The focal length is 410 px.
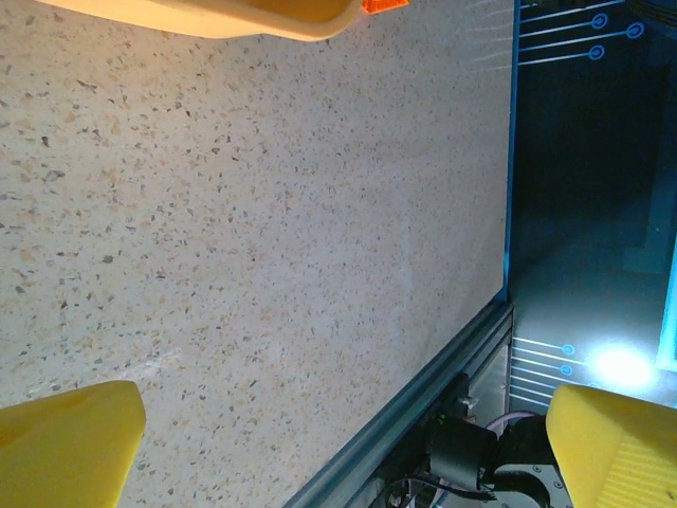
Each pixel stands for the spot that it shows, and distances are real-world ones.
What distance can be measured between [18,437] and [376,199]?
0.895 ft

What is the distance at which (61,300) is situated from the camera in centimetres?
15.4

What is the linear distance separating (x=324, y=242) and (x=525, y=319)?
52.1cm

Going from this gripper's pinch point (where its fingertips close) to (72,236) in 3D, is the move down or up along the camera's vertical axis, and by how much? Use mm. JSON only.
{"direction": "up", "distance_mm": 41}

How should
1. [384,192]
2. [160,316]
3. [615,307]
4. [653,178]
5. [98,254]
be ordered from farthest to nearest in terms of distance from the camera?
[615,307] > [653,178] > [384,192] > [160,316] > [98,254]

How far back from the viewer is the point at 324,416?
0.968ft

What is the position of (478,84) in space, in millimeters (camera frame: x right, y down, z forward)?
(157, -189, 458)

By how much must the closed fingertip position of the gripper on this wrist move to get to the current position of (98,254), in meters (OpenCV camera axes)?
(-0.097, -0.034, 0.069)

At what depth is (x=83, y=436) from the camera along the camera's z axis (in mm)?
74

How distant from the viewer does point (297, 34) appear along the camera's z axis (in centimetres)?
14.5

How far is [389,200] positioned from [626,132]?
40.6 centimetres

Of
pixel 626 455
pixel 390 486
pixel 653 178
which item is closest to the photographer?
pixel 626 455

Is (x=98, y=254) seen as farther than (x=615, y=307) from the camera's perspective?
No

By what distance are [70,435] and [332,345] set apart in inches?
9.04

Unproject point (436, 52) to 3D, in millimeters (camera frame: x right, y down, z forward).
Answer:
(88, -181, 369)

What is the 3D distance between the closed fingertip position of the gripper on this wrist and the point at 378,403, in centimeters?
28.2

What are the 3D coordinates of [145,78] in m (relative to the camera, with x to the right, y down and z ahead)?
(-0.080, -0.072, 0.169)

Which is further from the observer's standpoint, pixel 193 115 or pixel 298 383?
pixel 298 383

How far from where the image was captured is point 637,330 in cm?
58.0

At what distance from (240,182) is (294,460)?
0.186 meters

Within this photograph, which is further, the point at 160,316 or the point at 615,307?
the point at 615,307

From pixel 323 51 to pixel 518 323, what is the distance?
0.579 m

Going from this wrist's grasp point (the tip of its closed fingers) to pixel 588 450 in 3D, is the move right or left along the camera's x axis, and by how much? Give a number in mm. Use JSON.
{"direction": "right", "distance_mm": 47}

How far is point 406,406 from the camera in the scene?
15.97 inches

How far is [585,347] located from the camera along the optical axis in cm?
62.7

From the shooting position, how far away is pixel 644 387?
0.593 metres

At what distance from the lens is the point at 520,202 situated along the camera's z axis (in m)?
0.632
